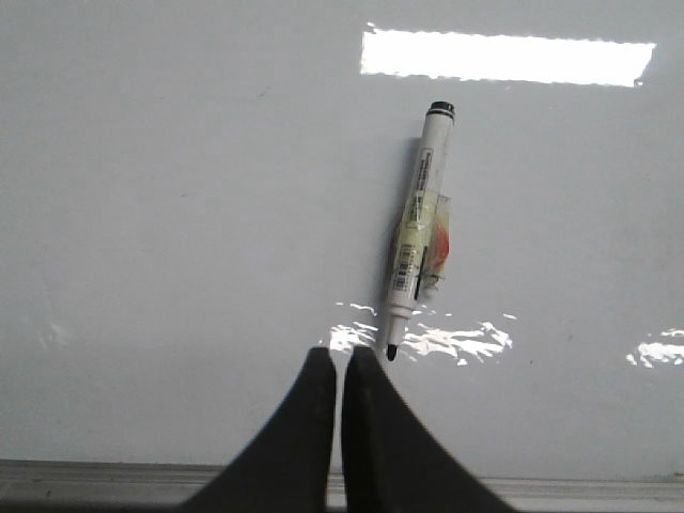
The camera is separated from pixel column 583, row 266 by 11 inches.
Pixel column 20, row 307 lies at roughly 10 inches from the camera.
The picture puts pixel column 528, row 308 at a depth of 11 inches.
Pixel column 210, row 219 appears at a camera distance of 11 inches.
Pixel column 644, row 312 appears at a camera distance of 11 inches.
